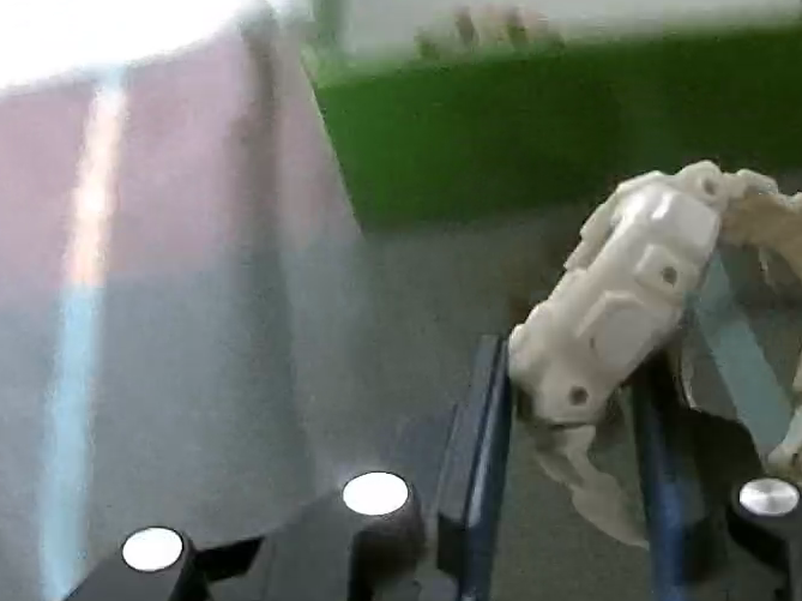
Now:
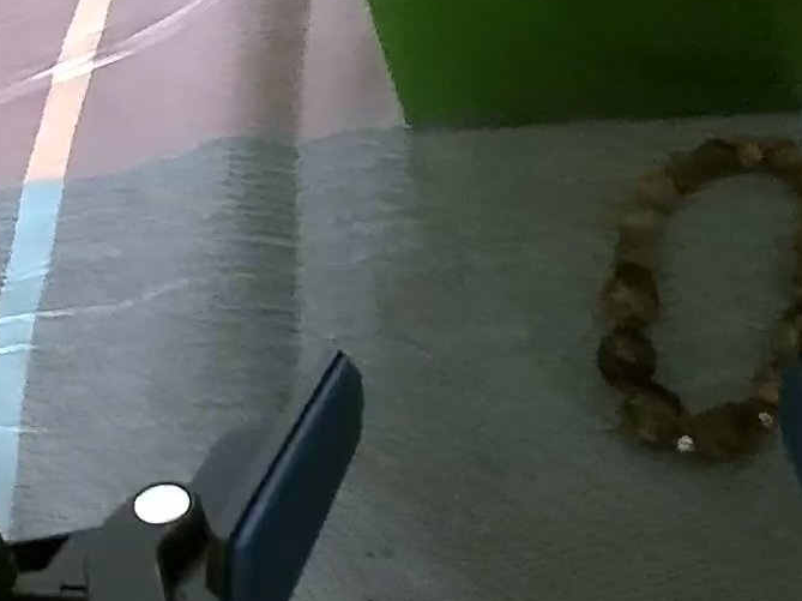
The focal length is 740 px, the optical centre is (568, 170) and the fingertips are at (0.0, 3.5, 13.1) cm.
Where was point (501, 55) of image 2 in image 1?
[436, 183]
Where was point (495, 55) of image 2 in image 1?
[432, 183]
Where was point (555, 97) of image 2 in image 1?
[479, 204]
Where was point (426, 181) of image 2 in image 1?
[381, 267]
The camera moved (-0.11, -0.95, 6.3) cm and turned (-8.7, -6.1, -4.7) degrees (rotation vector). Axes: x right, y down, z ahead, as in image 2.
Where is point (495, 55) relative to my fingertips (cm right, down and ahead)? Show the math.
In image 1: (432, 183)
Lens distortion: too large to triangulate
Depth ≈ 14.9 cm
Right of the camera = (x − centre x) × depth / focal length = (495 − 568) × 14.9 / 740 = -1.5 cm
Down from the camera = (y − centre y) × depth / focal length = (55 − 170) × 14.9 / 740 = -2.3 cm
From the fingertips = (right, down, depth) − fingertips = (-1.5, -2.3, 14.9) − (0.0, 3.5, 13.1) = (-1.5, -5.8, 1.8) cm
Would closing now pinch that exact spot? no
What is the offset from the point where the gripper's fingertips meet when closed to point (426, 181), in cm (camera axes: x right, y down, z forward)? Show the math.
In image 1: (381, 267)
Lens distortion: too large to triangulate
Depth ≈ 16.2 cm
Right of the camera = (x − centre x) × depth / focal length = (426 − 568) × 16.2 / 740 = -3.1 cm
Down from the camera = (y − centre y) × depth / focal length = (181 − 170) × 16.2 / 740 = 0.2 cm
From the fingertips = (right, down, depth) − fingertips = (-3.1, 0.2, 16.2) − (0.0, 3.5, 13.1) = (-3.1, -3.3, 3.1) cm
Would closing now pinch that exact spot? no
